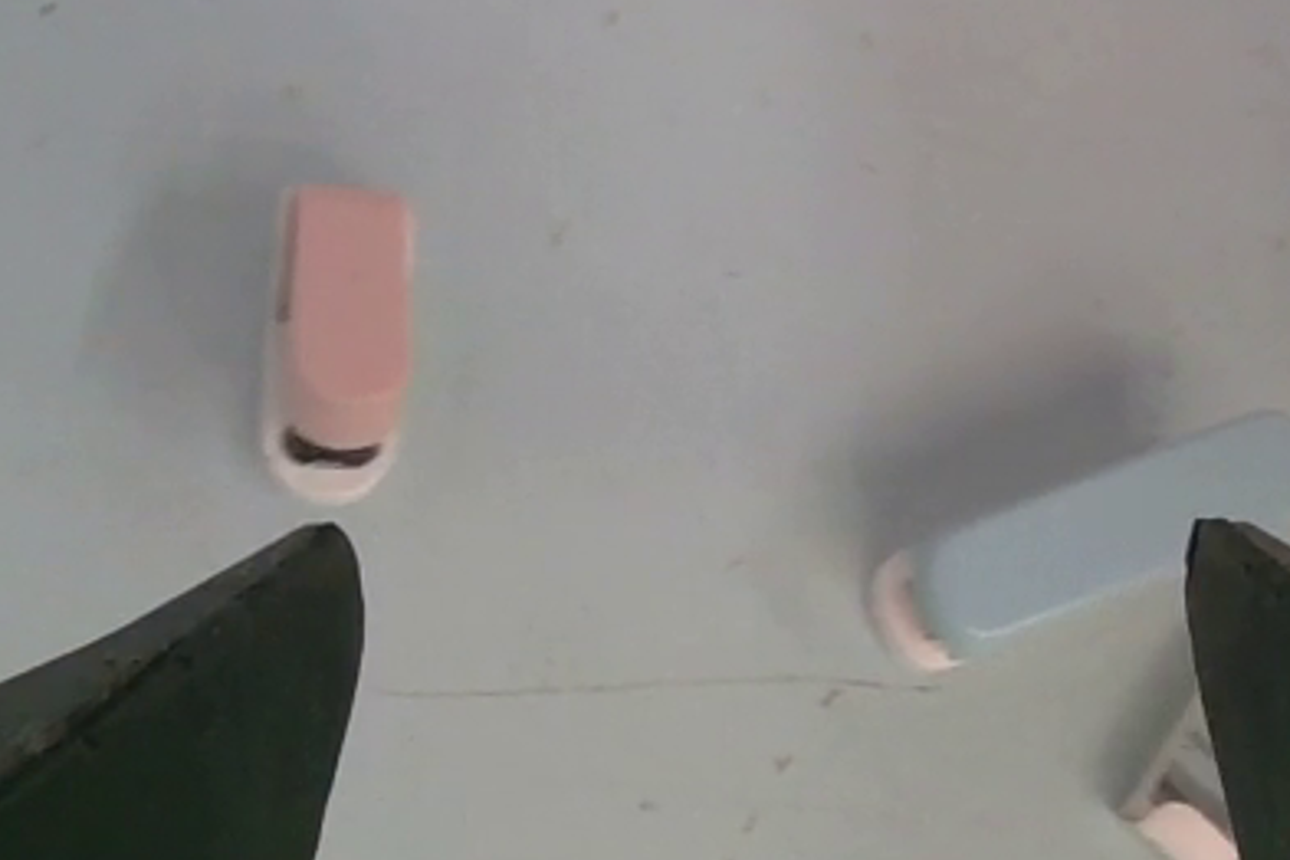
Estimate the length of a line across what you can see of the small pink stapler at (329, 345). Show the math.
Real span ≈ 2.5 cm
Edge pixels: (271, 341), (408, 352)
Span in the image = √((408 − 271)² + (352 − 341)²) = 137 px
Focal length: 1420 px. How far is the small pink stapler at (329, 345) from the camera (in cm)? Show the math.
Depth = focal length × real span / span in the image = 1420 × 2.5 / 137 = 25.9 cm
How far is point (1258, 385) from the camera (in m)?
0.411
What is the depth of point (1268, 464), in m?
0.331
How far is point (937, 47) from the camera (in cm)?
41.2
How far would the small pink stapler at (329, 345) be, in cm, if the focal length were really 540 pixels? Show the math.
Depth = focal length × real span / span in the image = 540 × 2.5 / 137 = 9.9 cm
